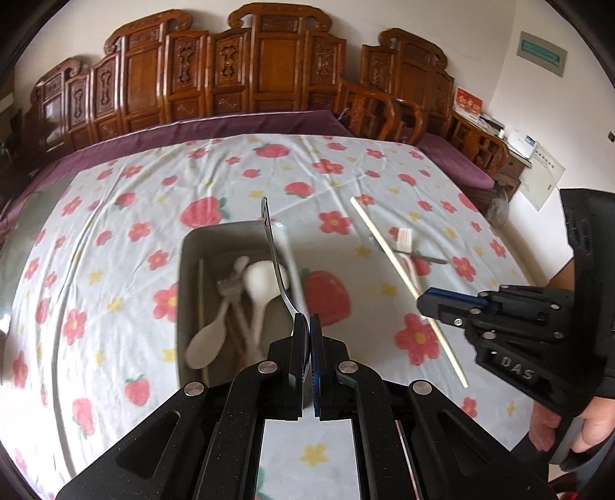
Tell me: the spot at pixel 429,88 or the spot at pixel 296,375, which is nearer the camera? spot at pixel 296,375
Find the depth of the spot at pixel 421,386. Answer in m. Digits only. 0.065
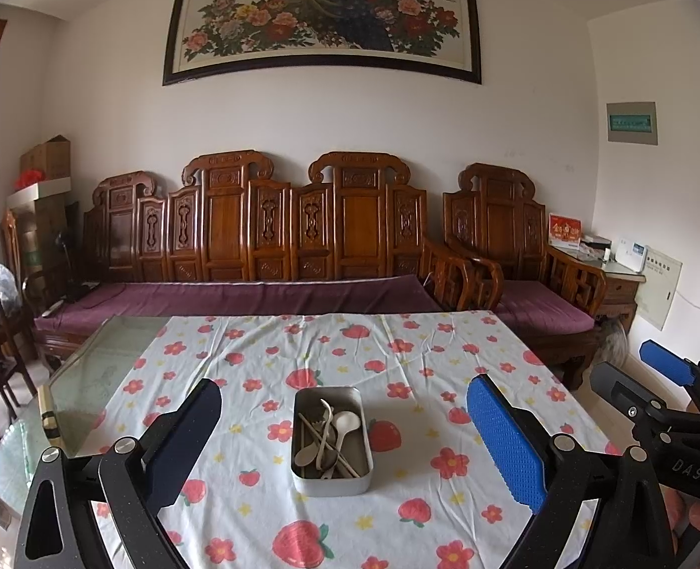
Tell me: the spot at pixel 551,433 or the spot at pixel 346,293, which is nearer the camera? spot at pixel 551,433
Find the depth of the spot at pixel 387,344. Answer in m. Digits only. 0.804
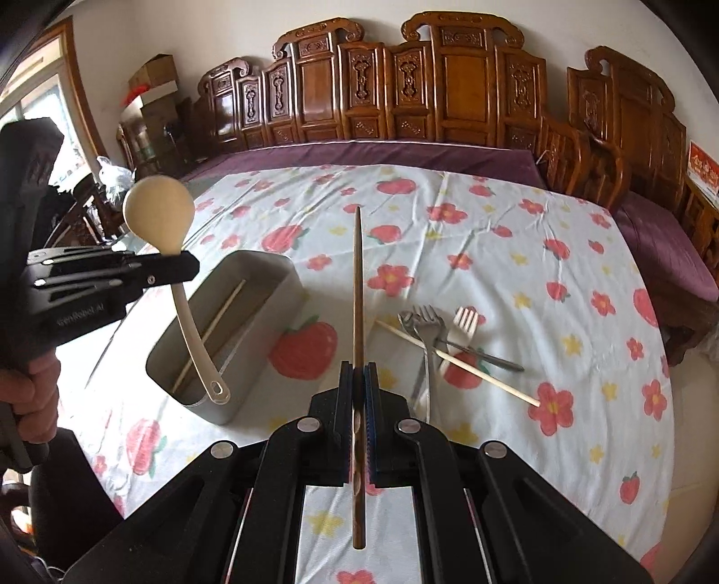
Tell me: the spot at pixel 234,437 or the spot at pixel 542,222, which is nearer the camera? spot at pixel 234,437
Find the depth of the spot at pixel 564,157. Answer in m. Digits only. 0.541
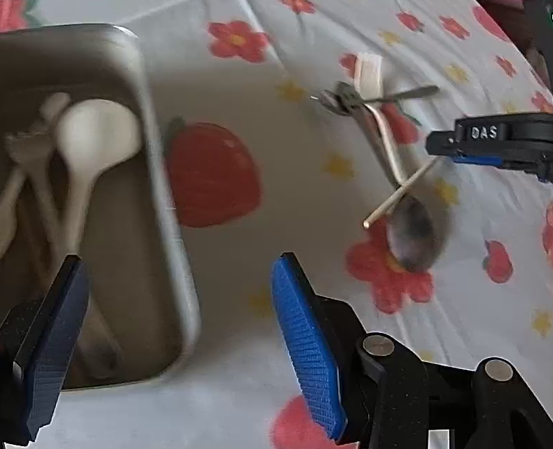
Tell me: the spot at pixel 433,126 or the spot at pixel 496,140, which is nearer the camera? spot at pixel 496,140
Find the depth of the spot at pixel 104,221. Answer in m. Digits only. 0.228
